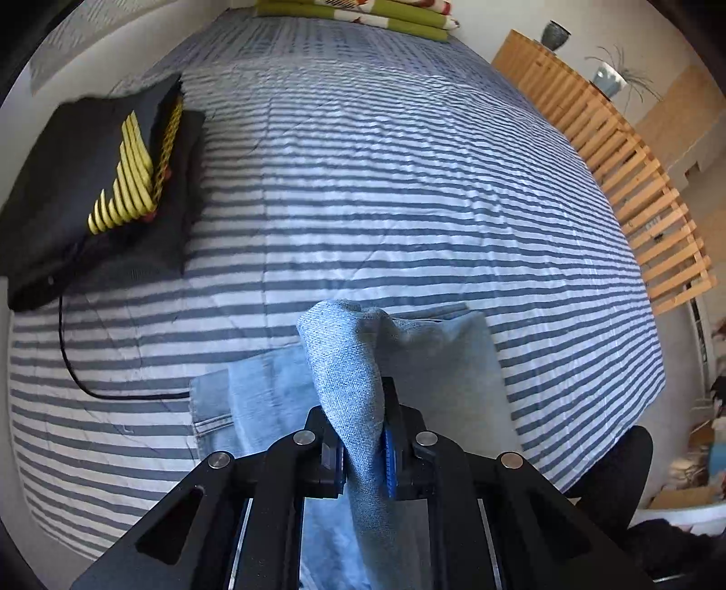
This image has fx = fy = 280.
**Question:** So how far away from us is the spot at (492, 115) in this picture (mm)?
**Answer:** 521 mm.

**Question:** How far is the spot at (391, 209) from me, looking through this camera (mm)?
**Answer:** 324 mm.

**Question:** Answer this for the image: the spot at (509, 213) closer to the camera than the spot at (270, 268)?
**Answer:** Nope.

